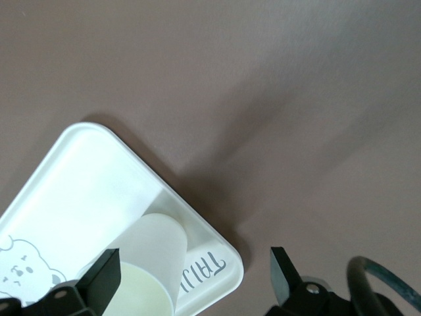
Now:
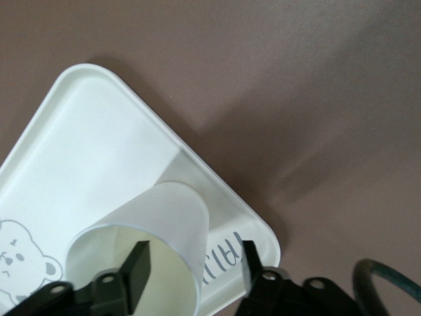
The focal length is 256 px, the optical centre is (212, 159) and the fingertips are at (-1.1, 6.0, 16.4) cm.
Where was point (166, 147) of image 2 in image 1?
[151, 186]
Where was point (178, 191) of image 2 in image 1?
[161, 221]
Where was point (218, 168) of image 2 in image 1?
[194, 201]
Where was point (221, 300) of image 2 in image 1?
[199, 305]
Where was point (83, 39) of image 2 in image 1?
[83, 100]
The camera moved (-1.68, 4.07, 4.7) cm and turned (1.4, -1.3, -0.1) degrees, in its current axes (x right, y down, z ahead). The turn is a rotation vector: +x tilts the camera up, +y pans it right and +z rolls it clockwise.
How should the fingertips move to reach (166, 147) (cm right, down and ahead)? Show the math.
Same point in image 1: (151, 186)
Lens distortion: small
With the camera's turn undone = (151, 186) rotated by (-1.4, 1.3, 0.1) degrees = (157, 192)
Disparity in y = 192 - 147 = 45 px
Pixels from centre = 192 - 159 = 33 px
Depth = (focal length * move down - pixels from centre * move ahead) / disparity = (256 * 4.07 - 33 * 4.7) / 45 = (1041.92 - 155.1) / 45 = 886.82 / 45 = 19.7 cm
Right of the camera = (x - centre x) * depth / focal length = (166 - 212) * 19.7 / 256 = -3.5 cm
Down from the camera = (y - centre y) * depth / focal length = (147 - 159) * 19.7 / 256 = -0.9 cm
Offset = (right, down, depth) - fingertips = (-3.5, -0.9, 19.7) - (-1.1, 6.0, 16.4) = (-2.4, -6.9, 3.3) cm
Between the fingers? no
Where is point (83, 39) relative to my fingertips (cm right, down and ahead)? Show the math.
Same point in image 1: (83, 100)
Lens distortion: small
With the camera's turn undone = (83, 100) rotated by (-1.4, 1.3, 0.1) degrees = (91, 107)
Disparity in y = 107 - 39 = 68 px
Pixels from centre = 107 - 159 = -52 px
Depth = (focal length * move down - pixels from centre * move ahead) / disparity = (256 * 4.07 - (-52) * 4.7) / 68 = (1041.92 - (-244.4)) / 68 = 1286.32 / 68 = 18.9 cm
Right of the camera ~ -9.7 cm
Down from the camera ~ -8.9 cm
Offset = (right, down, depth) - fingertips = (-9.7, -8.9, 18.9) - (-1.1, 6.0, 16.4) = (-8.6, -14.9, 2.5) cm
Between the fingers? no
